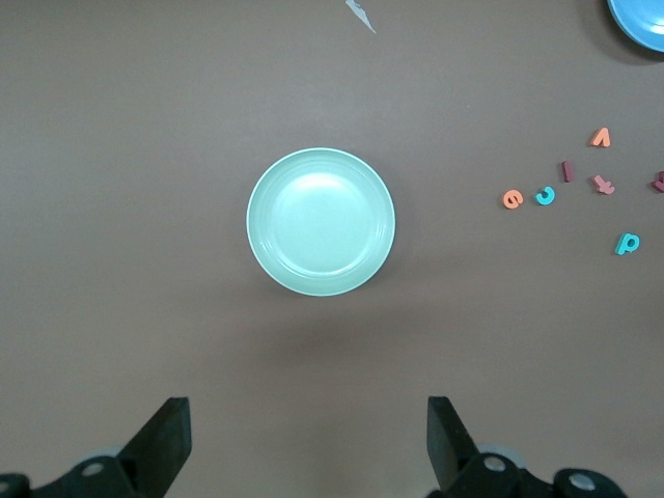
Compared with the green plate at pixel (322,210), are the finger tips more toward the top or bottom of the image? bottom
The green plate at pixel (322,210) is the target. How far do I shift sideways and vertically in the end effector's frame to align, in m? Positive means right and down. [-0.008, -0.087]
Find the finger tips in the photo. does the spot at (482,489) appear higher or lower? lower
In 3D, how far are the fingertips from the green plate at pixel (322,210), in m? 0.403
